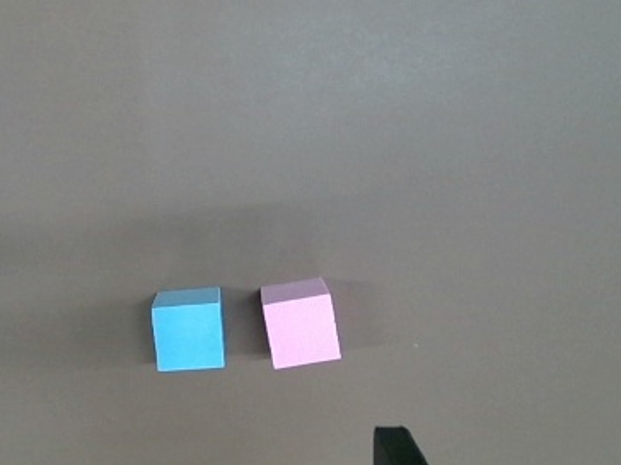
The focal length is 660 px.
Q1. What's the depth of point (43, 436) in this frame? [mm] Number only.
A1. 649

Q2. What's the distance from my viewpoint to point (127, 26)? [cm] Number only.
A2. 58.8

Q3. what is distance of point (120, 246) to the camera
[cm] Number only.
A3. 62.3

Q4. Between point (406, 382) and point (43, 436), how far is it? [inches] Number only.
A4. 14.5

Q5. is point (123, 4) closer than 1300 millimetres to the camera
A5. Yes.

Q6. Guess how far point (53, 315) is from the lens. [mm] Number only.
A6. 629

